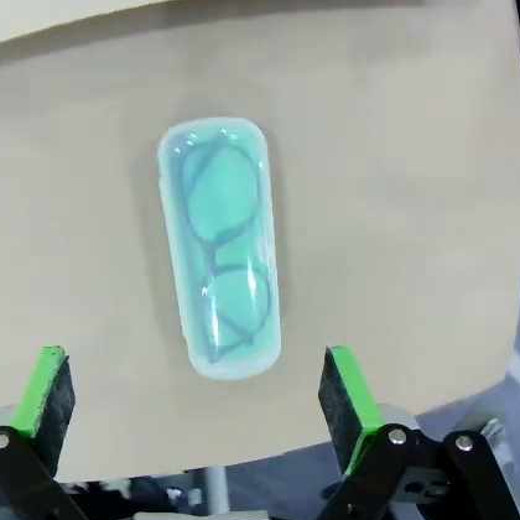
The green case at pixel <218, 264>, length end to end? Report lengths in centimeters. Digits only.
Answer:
16.4
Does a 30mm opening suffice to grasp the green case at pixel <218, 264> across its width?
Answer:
No
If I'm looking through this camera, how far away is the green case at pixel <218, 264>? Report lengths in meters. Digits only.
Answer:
0.262
